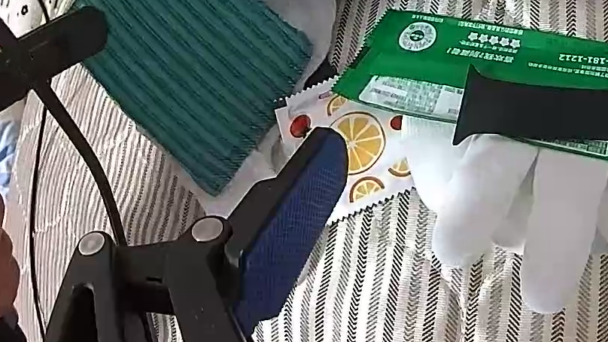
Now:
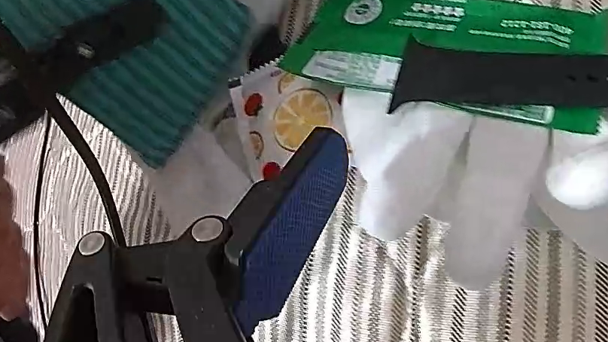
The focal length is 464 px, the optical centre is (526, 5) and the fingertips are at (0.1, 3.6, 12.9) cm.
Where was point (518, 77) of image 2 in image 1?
[578, 111]
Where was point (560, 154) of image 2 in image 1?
out of view
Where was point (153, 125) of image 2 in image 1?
[195, 144]
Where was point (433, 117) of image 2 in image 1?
[499, 149]
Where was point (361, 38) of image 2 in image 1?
[418, 65]
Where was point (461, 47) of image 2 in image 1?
[521, 80]
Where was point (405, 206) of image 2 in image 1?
[475, 236]
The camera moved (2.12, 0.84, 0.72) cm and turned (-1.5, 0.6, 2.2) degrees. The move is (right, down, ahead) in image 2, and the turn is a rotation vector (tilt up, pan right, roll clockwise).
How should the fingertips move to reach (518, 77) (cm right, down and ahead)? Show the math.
Match in image 1: (578, 111)
Lens distortion: small
Without the rotation = (578, 111) rotated by (1.5, -0.6, -2.2) degrees = (577, 96)
Parallax in x = 577 − 518 = 59 px
Pixels from centre = 577 − 526 = 51 px
Depth = (focal length × move right − pixels from centre × move ahead) ÷ parallax = (464 × 2.12 − 51 × 0.72) ÷ 59 = (983.68 − 36.72) ÷ 59 = 946.96 ÷ 59 = 16.1 cm
Right of the camera = (x − centre x) × depth ÷ focal length = (518 − 526) × 16.1 ÷ 464 = -0.3 cm
Down from the camera = (y − centre y) × depth ÷ focal length = (77 − 5) × 16.1 ÷ 464 = 2.5 cm
Offset = (right, down, depth) − fingertips = (-0.3, 2.5, 16.1) − (0.1, 3.6, 12.9) = (-0.4, -1.1, 3.2) cm
Between the fingers? no
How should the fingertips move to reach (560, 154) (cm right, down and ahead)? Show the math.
Match in image 1: out of view, so can't triangulate
Estimated depth ≈ 13.3 cm
Right of the camera = (x − centre x) × depth ÷ focal length = (560 − 526) × 13.3 ÷ 464 = 1.0 cm
Down from the camera = (y − centre y) × depth ÷ focal length = (154 − 5) × 13.3 ÷ 464 = 4.3 cm
Offset = (right, down, depth) − fingertips = (1.0, 4.3, 13.3) − (0.1, 3.6, 12.9) = (0.9, 0.7, 0.4) cm
Between the fingers? yes
